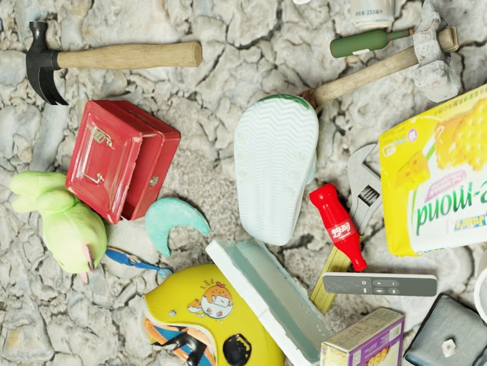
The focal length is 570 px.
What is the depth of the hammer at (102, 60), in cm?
86.9
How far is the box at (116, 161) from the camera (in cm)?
86.0
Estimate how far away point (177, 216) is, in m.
0.857
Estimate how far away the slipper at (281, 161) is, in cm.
74.9
